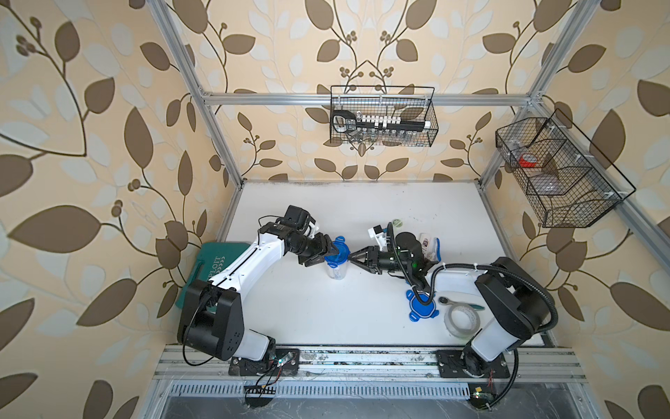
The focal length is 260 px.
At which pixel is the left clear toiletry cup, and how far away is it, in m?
(338, 273), 0.871 m
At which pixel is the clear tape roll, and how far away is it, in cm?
(462, 321), 83.1 cm
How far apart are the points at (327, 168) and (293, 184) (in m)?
0.181
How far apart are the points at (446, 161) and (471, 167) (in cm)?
12.6
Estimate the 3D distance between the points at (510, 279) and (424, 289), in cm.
22.0
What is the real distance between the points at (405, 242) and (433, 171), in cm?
62.2
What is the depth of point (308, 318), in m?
1.071
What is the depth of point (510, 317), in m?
0.464
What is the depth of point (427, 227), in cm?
105.8
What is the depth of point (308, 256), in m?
0.749
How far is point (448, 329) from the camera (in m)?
0.810
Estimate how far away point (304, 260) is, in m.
0.764
